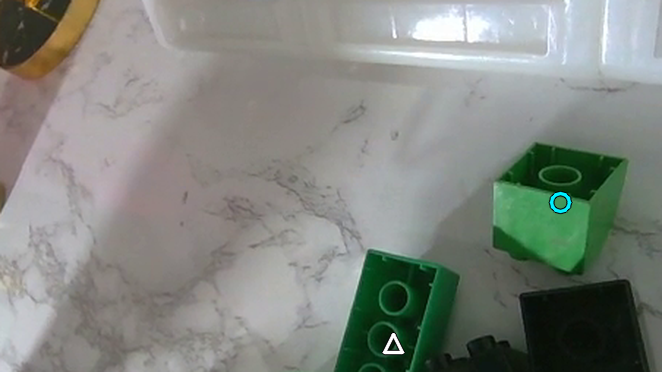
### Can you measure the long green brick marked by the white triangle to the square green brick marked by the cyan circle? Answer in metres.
0.081

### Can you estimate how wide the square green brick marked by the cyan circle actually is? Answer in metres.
0.040

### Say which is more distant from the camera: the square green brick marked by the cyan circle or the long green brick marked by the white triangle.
long green brick

